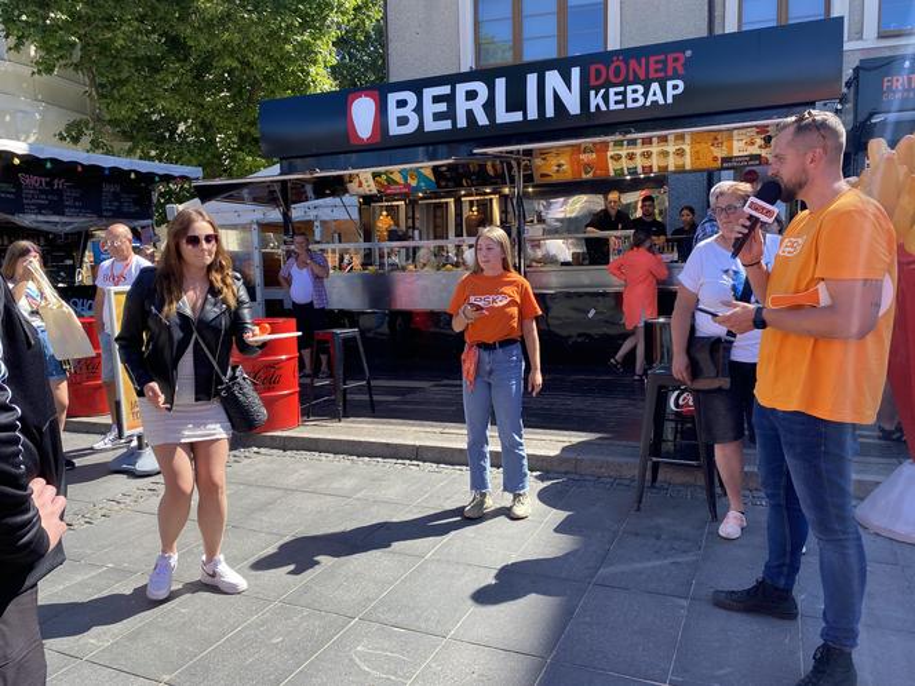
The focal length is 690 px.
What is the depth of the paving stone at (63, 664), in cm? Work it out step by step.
Endpoints: (48, 644), (48, 684)
Actual size ≈ 17.4 cm
Size in pixels = 684 - 644 = 40 px
Depth = focal length * actual size / size in pixels = 690 * 17.4 / 40 = 300.1 cm
